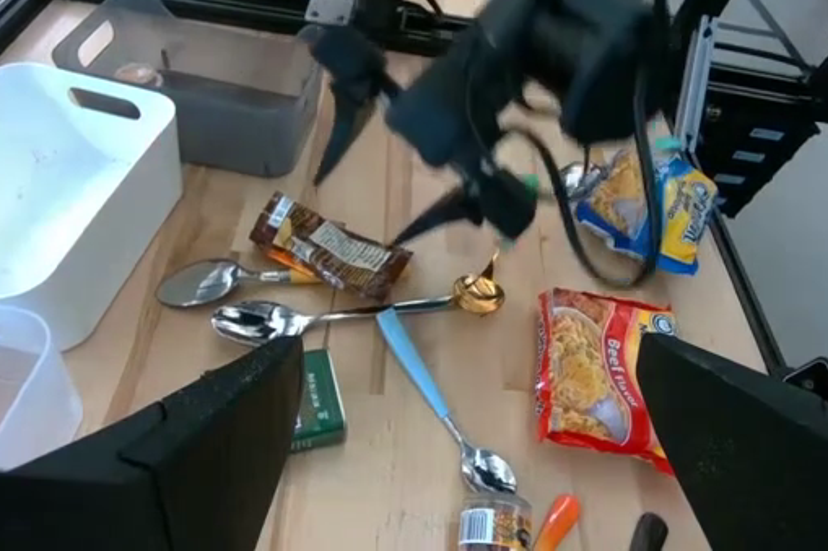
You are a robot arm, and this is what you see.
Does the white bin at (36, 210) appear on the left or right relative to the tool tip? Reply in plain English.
Easy: left.
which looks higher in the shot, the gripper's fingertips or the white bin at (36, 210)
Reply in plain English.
The white bin at (36, 210) is higher in the shot.
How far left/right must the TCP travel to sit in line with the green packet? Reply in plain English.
8 centimeters to the left, more or less.
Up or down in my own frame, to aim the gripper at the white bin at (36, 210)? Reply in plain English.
It's down.
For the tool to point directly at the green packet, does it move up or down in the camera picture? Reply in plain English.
Camera frame says down.
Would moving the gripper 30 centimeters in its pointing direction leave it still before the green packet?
No
